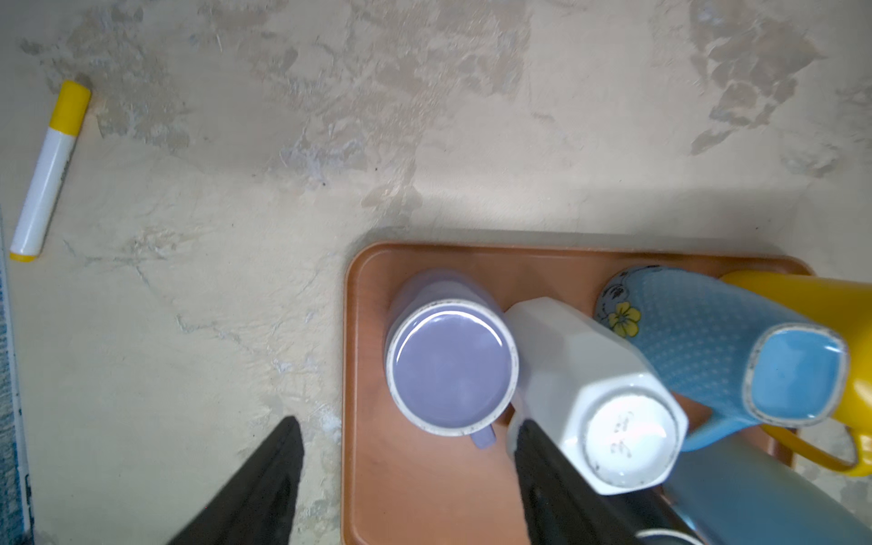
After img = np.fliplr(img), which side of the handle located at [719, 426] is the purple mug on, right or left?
right

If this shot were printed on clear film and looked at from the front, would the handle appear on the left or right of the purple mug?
right

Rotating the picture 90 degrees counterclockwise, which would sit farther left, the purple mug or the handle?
the purple mug

